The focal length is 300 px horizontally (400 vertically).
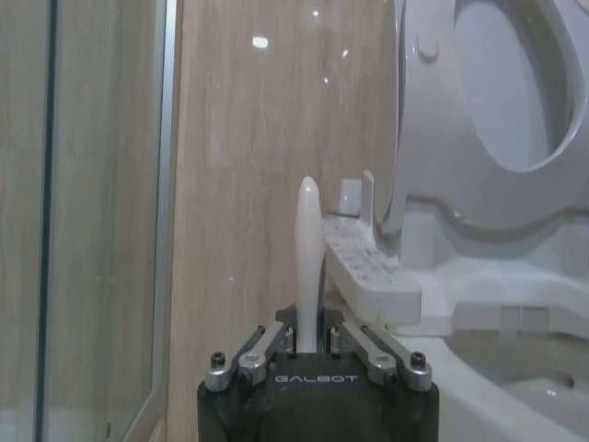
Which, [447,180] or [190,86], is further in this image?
[190,86]

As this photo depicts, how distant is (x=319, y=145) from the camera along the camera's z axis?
2.635 ft

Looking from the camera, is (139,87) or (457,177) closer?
(457,177)

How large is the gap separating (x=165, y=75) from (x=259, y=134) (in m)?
0.256

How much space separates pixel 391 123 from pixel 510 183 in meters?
0.190

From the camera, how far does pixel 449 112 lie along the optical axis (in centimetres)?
44.0

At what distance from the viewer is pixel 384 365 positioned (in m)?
0.118

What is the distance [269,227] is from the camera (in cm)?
78.2

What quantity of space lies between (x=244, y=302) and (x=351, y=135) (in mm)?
437

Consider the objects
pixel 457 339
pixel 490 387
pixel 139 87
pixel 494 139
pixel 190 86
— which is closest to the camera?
pixel 490 387

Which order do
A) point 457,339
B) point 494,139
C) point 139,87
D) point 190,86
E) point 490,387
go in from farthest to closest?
point 190,86 > point 139,87 > point 494,139 > point 457,339 > point 490,387

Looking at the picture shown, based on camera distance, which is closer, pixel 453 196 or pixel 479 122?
pixel 453 196

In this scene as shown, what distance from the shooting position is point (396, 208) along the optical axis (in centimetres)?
44.4

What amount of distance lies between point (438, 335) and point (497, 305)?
0.377 feet

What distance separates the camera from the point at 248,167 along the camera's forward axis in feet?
2.556

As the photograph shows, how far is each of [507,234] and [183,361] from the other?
720 mm

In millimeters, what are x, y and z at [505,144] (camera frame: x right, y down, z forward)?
(368, -106, 528)

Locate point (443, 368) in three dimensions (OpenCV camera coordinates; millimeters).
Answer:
(153, 115, 315)

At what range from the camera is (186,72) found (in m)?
0.770

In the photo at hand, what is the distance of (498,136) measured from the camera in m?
0.530

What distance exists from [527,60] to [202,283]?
0.770 metres

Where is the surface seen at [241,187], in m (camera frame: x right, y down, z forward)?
(-0.146, -0.071, 0.776)

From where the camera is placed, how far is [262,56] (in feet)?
2.595
